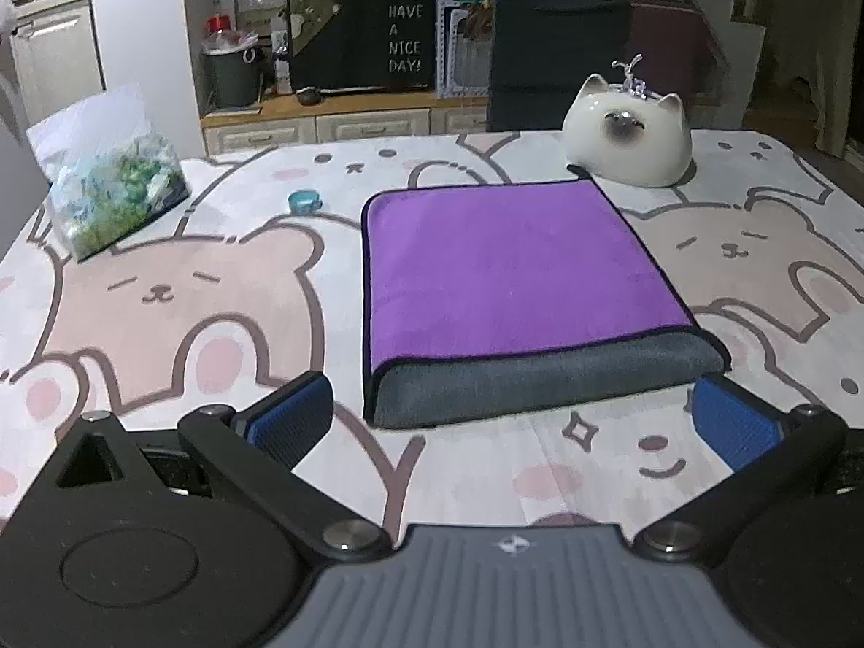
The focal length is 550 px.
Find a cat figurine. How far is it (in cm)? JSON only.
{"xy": [629, 136], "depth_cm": 66.8}
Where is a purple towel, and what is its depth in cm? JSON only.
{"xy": [495, 271], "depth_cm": 52.9}
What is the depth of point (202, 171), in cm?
66.0
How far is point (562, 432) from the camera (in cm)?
38.8
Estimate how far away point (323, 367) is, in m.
0.418
